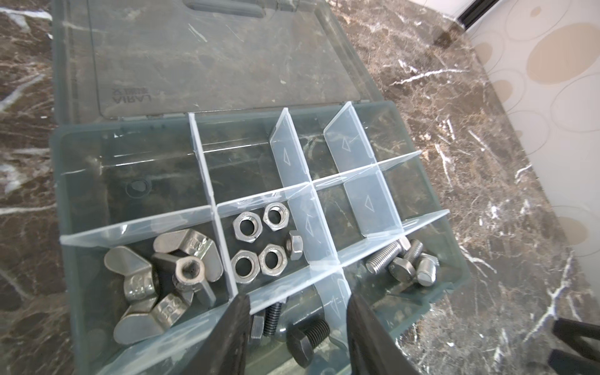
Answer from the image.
Say someone nudges the grey organizer box at [148, 176] straight away from the middle of the picture. Would it slide left or right?
Answer: left
Were the wrist camera rolled upside down about its lens axis, would the silver nut at [251, 216] show up to the left or right of the marble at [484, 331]?
Answer: right
If someone blew on the marble from the side facing away from the middle of the photo, which way would it drift in the image, left or right?
Answer: left
